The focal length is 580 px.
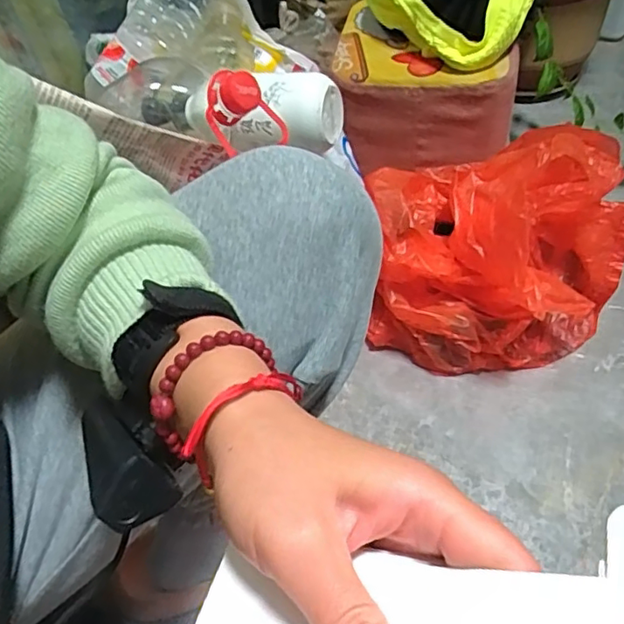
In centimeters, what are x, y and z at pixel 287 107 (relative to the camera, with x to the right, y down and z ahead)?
(-2.3, -19.0, 53.6)

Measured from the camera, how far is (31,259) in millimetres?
281

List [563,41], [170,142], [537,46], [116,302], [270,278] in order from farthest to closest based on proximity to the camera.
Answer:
[563,41], [537,46], [170,142], [270,278], [116,302]

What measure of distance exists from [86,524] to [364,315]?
22.4cm

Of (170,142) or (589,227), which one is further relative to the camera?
(589,227)

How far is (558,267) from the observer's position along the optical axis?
2.496 feet

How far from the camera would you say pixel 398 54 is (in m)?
0.805

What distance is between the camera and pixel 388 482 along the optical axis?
6.87 inches

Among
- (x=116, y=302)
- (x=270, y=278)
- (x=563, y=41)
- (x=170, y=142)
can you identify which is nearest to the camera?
(x=116, y=302)

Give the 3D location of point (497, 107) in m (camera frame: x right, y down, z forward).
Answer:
(0.254, -0.278, 0.777)

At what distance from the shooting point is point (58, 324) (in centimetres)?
28.9

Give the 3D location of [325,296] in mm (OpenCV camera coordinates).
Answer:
(9, -9, 357)

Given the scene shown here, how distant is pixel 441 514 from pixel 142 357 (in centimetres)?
14.2

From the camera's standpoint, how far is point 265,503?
170 millimetres

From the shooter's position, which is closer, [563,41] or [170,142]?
[170,142]

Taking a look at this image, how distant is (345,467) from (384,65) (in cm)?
73.9

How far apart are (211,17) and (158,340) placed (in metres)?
0.532

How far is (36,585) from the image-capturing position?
0.375 metres

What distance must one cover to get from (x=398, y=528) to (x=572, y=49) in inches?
47.81

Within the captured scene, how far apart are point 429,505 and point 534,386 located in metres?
0.601

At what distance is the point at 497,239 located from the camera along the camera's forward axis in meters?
0.655

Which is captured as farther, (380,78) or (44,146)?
(380,78)

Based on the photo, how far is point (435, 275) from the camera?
677 millimetres
